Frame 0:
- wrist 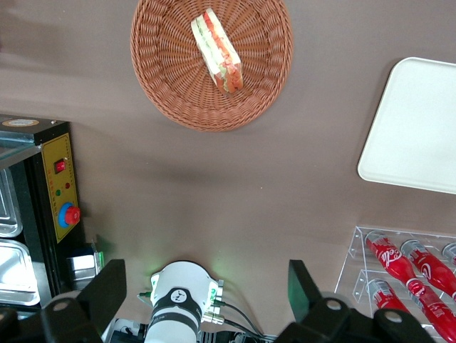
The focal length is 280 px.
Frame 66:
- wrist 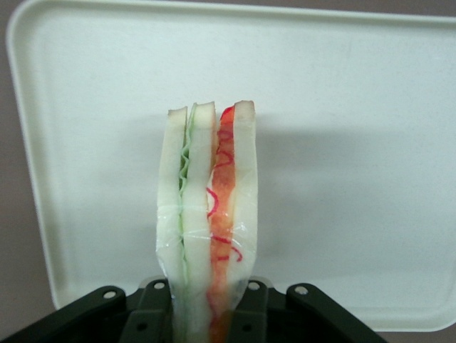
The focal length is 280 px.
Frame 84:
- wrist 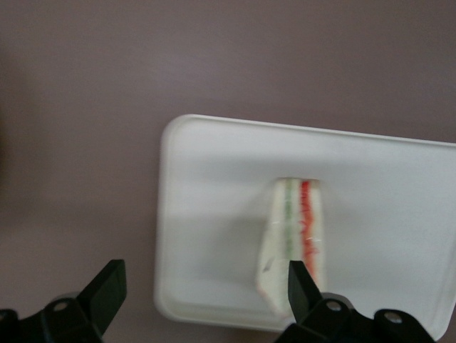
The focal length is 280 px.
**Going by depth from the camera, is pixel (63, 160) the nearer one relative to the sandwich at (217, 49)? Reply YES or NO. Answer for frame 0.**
NO.

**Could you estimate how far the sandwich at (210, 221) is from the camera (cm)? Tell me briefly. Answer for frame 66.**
Roughly 11.2cm.

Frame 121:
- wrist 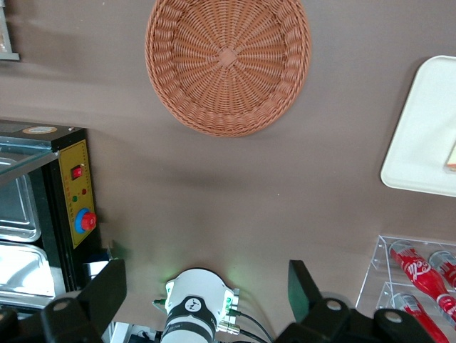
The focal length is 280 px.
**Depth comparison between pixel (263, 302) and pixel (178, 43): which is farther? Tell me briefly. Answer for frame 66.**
Pixel (178, 43) lies farther out.

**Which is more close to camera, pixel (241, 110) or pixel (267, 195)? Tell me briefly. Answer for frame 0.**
The closer one is pixel (241, 110).

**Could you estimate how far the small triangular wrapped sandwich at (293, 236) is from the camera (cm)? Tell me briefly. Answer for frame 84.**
I'd estimate 32.0cm.

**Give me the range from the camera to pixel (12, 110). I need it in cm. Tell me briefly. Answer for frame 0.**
Maybe 60.4cm.

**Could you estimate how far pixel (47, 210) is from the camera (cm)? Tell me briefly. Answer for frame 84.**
34.7cm.

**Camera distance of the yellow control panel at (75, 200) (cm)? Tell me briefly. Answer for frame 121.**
It's about 59.3cm away.

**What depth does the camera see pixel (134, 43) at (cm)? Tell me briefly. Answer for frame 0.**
Maybe 49.3cm.

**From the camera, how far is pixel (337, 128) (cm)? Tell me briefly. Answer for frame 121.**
Roughly 56.7cm from the viewpoint.

